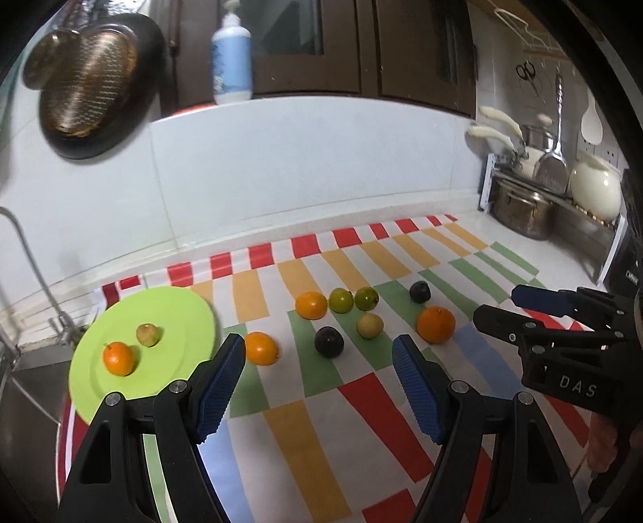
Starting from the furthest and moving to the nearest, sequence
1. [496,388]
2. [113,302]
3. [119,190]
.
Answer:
[113,302], [119,190], [496,388]

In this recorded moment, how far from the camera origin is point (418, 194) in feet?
1.593

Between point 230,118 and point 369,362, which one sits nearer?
point 369,362

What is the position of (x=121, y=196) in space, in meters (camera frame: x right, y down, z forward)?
(-0.294, -0.114, 0.269)

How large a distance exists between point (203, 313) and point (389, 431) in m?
0.231

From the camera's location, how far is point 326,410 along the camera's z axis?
187mm

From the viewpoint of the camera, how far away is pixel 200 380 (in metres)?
0.077

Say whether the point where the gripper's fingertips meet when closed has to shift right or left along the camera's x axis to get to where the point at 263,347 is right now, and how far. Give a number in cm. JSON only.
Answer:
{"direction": "left", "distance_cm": 5.1}

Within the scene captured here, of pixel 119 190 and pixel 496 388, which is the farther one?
pixel 119 190

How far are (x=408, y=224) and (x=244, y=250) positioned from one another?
0.318 metres

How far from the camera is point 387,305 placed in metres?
0.294

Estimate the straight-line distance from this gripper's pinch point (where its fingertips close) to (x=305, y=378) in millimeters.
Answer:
107

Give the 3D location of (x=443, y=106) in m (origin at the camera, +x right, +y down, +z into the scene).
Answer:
(0.314, -0.418, 0.459)

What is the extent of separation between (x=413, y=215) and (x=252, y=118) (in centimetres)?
36.5

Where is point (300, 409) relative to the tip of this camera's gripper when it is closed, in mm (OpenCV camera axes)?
(-15, 82, 58)

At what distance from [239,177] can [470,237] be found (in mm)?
445

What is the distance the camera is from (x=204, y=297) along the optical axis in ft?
1.040

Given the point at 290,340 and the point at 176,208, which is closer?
the point at 290,340

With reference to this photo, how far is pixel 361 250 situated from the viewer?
15.84 inches

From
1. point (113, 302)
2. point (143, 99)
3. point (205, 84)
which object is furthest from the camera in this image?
point (113, 302)

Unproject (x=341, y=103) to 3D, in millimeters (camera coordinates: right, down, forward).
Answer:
(36, -272, 330)

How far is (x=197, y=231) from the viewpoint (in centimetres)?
35.3

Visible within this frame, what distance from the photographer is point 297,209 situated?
40.5 centimetres

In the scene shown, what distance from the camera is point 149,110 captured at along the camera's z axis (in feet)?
0.743

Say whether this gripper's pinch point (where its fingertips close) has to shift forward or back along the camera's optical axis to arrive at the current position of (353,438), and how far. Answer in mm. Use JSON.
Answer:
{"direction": "forward", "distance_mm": 33}

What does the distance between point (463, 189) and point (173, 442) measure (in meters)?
0.696

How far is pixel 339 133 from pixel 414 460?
1.423ft
